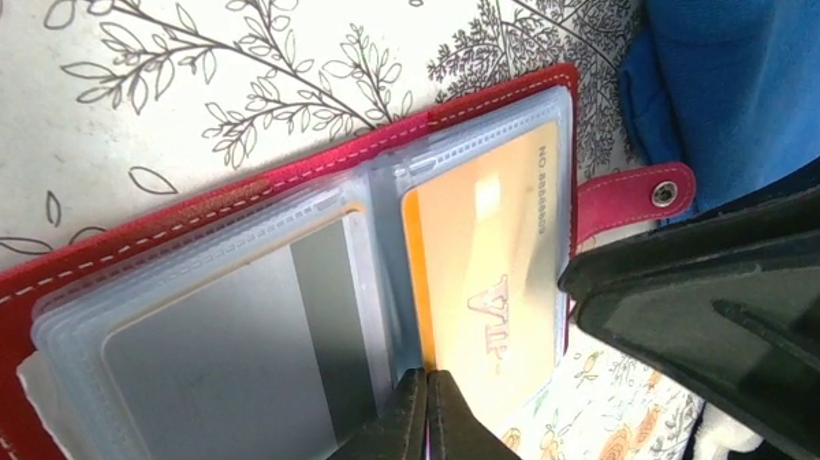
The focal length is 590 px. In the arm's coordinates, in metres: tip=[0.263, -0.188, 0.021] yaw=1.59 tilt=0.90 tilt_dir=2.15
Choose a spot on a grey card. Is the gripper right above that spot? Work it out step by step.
Grey card: pixel (237, 366)
Where the gripper would land: (398, 358)
Gap right in the image ~ -0.052 m
Gap up in the image ~ 0.026 m
Image right, in the arm's axes = (cos(yaw), sin(yaw)) = (cos(1.59), sin(1.59)) = (-0.019, 1.000)
Image up, in the arm's axes = (-sin(yaw), cos(yaw)) = (-1.000, -0.019)
Move = gap right * image right + gap up * image up = -0.052 * (-0.019, 1.000) + 0.026 * (-1.000, -0.019) = (-0.025, -0.052) m
New position = tip + move = (0.263, -0.188) + (-0.025, -0.052) = (0.238, -0.240) m
Distance to move = sqrt((-0.025)**2 + (-0.052)**2) = 0.058 m
Lined up (within 0.02 m)? 0.058 >= 0.02, so no
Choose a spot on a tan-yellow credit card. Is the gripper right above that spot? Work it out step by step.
Tan-yellow credit card: pixel (481, 227)
Where the gripper would land: (398, 358)
Gap right in the image ~ 0.015 m
Gap up in the image ~ 0.036 m
Image right, in the arm's axes = (cos(yaw), sin(yaw)) = (cos(1.59), sin(1.59)) = (-0.019, 1.000)
Image up, in the arm's axes = (-sin(yaw), cos(yaw)) = (-1.000, -0.019)
Move = gap right * image right + gap up * image up = 0.015 * (-0.019, 1.000) + 0.036 * (-1.000, -0.019) = (-0.036, 0.014) m
New position = tip + move = (0.263, -0.188) + (-0.036, 0.014) = (0.227, -0.174) m
Distance to move = sqrt((-0.036)**2 + 0.014**2) = 0.039 m
Lined up (within 0.02 m)? 0.039 >= 0.02, so no
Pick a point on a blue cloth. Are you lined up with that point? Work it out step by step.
Blue cloth: pixel (779, 49)
Where the gripper would land: (398, 358)
Gap right in the image ~ 0.146 m
Gap up in the image ~ 0.074 m
Image right, in the arm's axes = (cos(yaw), sin(yaw)) = (cos(1.59), sin(1.59)) = (-0.019, 1.000)
Image up, in the arm's axes = (-sin(yaw), cos(yaw)) = (-1.000, -0.019)
Move = gap right * image right + gap up * image up = 0.146 * (-0.019, 1.000) + 0.074 * (-1.000, -0.019) = (-0.077, 0.145) m
New position = tip + move = (0.263, -0.188) + (-0.077, 0.145) = (0.186, -0.043) m
Distance to move = sqrt((-0.077)**2 + 0.145**2) = 0.164 m
Lined up (within 0.02 m)? 0.164 >= 0.02, so no
